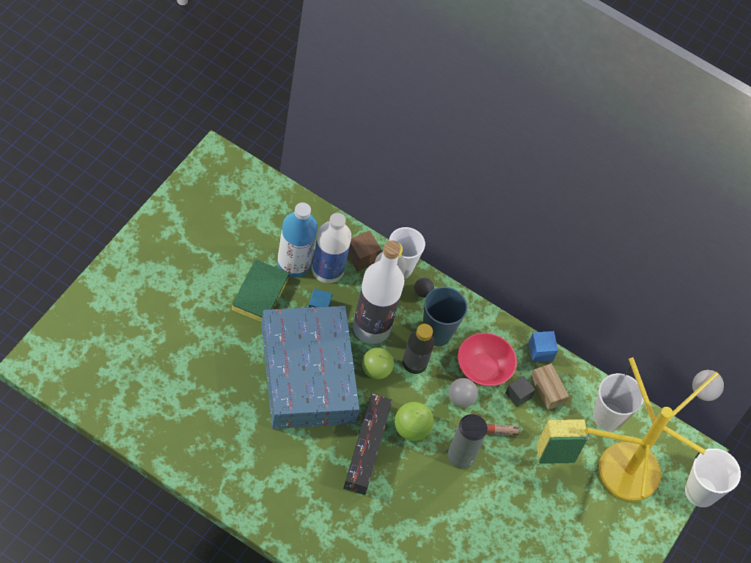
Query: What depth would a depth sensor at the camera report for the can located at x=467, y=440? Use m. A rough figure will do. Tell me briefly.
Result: 3.1 m, roughly.
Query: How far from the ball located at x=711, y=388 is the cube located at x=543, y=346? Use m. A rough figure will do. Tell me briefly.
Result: ~0.4 m
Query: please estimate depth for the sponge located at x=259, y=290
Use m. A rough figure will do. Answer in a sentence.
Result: It's roughly 3.3 m from the lens.
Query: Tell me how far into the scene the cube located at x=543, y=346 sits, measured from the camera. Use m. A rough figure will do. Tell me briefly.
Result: Maybe 3.3 m.
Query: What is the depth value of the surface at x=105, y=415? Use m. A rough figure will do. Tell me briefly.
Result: About 3.1 m.
